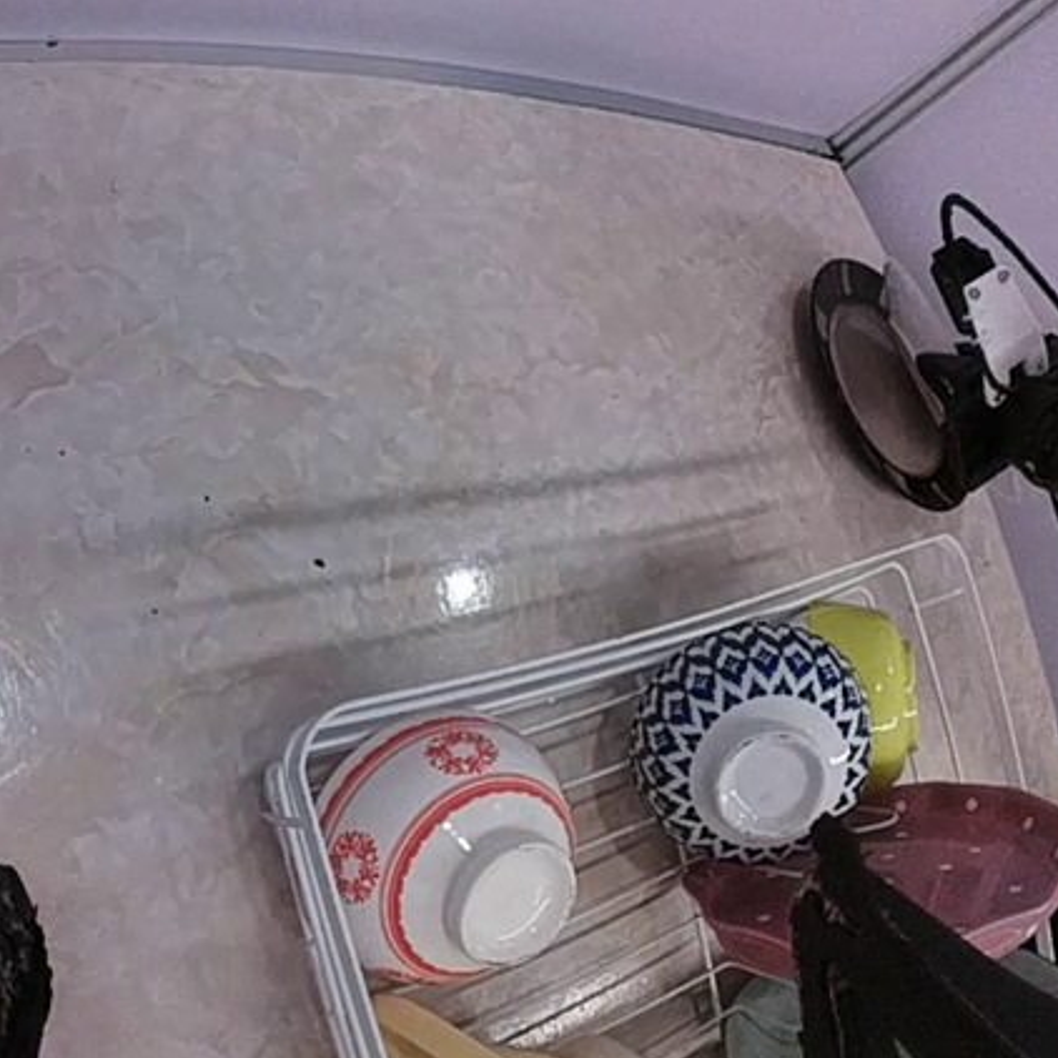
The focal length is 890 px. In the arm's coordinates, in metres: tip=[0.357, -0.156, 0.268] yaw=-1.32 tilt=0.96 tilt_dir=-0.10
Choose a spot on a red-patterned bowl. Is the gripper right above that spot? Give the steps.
Red-patterned bowl: at (445, 816)
Going straight down, the gripper lands at: (119, 864)
Gap right in the image ≈ 0.096 m
Gap up in the image ≈ 0.020 m
Image right, in the arm's axes = (cos(yaw), sin(yaw)) = (cos(-1.32), sin(-1.32)) = (0.248, -0.969)
Image up, in the arm's axes = (-sin(yaw), cos(yaw)) = (0.969, 0.248)
Move = gap right · image right + gap up · image up = 0.096 · (0.248, -0.969) + 0.020 · (0.969, 0.248) = (0.043, -0.088) m
Goal = tip + move = (0.357, -0.156) + (0.043, -0.088) = (0.400, -0.244) m
Distance to move = √(0.043² + (-0.088)²) = 0.098 m
Lined up (within 0.02 m)? 0.098 ≥ 0.02, so no
